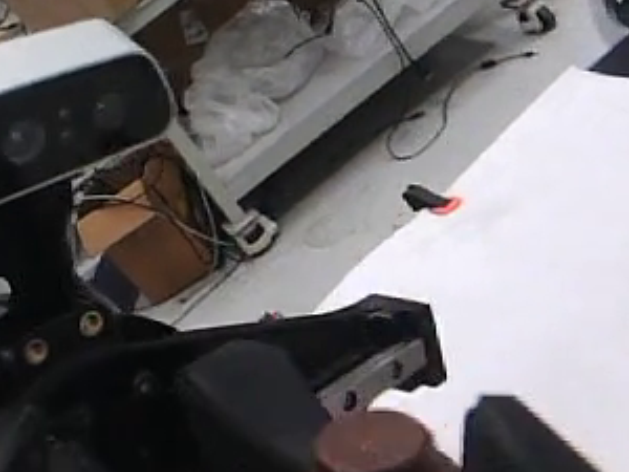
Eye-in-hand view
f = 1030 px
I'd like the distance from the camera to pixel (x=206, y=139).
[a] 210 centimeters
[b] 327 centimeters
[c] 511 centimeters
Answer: [b] 327 centimeters
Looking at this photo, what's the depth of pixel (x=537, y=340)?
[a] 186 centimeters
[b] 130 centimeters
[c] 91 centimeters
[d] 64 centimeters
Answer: [d] 64 centimeters
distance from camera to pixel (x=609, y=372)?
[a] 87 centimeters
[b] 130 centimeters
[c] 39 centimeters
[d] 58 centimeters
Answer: [d] 58 centimeters
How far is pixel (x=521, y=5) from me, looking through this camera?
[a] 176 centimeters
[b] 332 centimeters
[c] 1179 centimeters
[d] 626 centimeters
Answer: [b] 332 centimeters
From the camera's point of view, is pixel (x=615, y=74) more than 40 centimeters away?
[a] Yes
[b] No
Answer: [a] Yes
